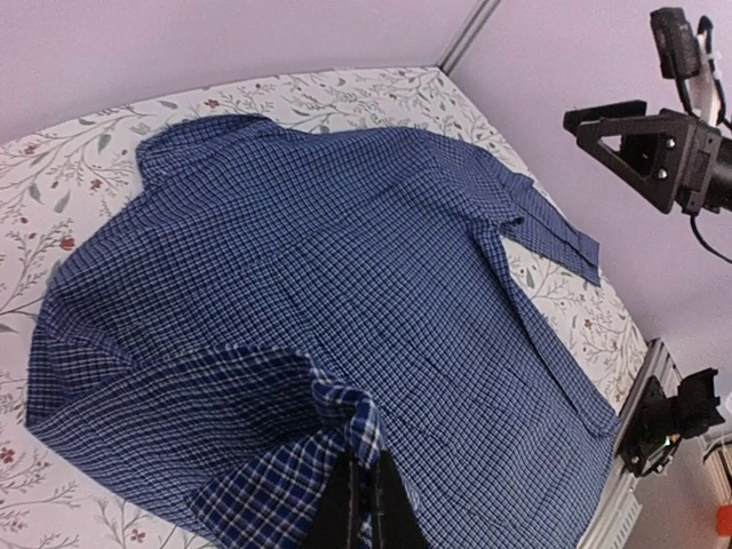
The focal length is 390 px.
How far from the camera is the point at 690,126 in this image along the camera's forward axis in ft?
0.552

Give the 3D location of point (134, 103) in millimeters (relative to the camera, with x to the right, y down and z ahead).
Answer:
(-283, -206, 398)

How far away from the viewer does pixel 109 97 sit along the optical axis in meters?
0.381

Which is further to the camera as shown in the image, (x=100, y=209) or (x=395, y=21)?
(x=395, y=21)

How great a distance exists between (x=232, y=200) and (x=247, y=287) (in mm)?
88

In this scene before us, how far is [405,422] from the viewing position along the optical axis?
35.0 cm

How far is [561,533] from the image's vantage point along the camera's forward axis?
1.138ft

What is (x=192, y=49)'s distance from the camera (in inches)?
16.02

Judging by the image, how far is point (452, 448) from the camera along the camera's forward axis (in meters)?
0.353

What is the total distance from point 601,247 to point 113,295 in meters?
0.769

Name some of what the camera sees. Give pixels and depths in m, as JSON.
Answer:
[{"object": "sleeve", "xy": [286, 458], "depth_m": 0.103}]

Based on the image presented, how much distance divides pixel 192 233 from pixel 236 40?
0.292 meters

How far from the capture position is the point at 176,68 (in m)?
0.416

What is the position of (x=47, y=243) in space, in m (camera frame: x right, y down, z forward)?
(-0.301, -0.025, 0.289)

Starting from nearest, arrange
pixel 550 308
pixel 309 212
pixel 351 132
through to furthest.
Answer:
pixel 309 212 < pixel 351 132 < pixel 550 308

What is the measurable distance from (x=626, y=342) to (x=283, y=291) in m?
0.579

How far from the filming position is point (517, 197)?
59.9cm

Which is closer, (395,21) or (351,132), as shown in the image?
(351,132)
